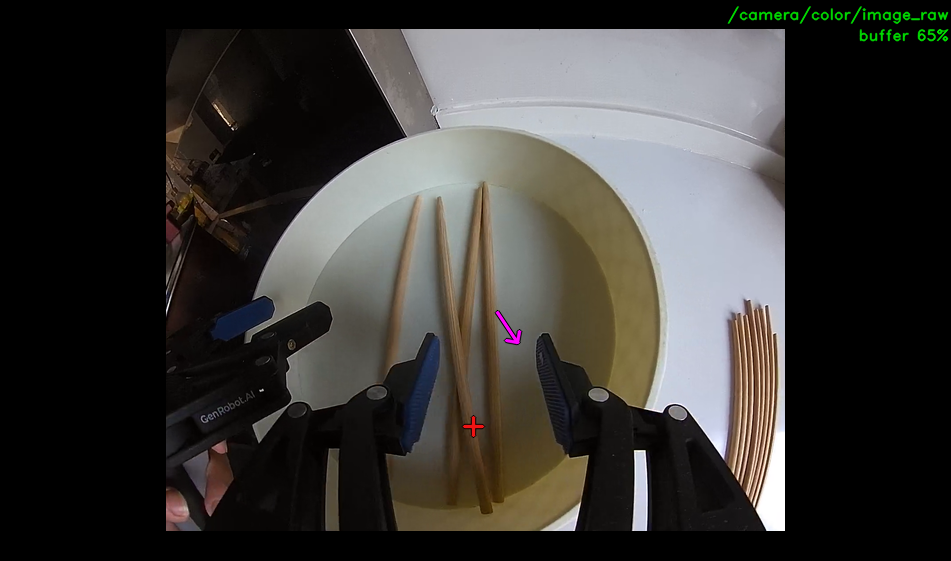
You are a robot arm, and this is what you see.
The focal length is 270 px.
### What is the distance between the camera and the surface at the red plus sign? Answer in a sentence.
From the look of it, the surface at the red plus sign is 5.7 inches from the camera.

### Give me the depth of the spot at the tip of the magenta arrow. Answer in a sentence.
Measured from the camera, the spot at the tip of the magenta arrow is 6.4 inches away.

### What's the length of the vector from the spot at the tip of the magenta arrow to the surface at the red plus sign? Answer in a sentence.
Between the spot at the tip of the magenta arrow and the surface at the red plus sign, the distance is 2.3 inches.

